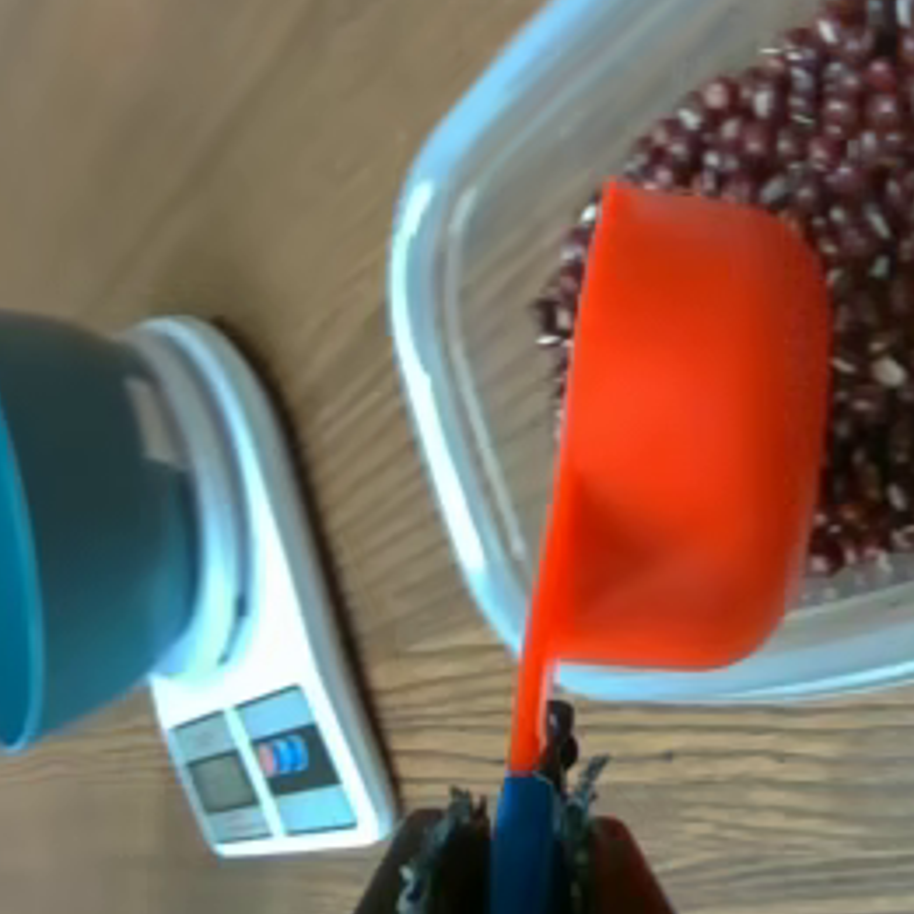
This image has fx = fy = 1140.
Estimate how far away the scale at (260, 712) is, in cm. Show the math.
True size ≈ 21.1 cm
Edges: (144, 322), (303, 849)
Apparent size = √((303 - 144)² + (849 - 322)²) = 550 px
Depth = focal length · true size / apparent size = 1140 · 21.1 / 550 = 43.7 cm
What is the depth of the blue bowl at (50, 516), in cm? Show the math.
True size ≈ 14.1 cm
Edges: (13, 314), (86, 717)
Apparent size = √((86 - 13)² + (717 - 314)²) = 410 px
Depth = focal length · true size / apparent size = 1140 · 14.1 / 410 = 39.2 cm
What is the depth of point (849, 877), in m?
0.260
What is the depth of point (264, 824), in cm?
45.9
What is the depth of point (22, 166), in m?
0.627
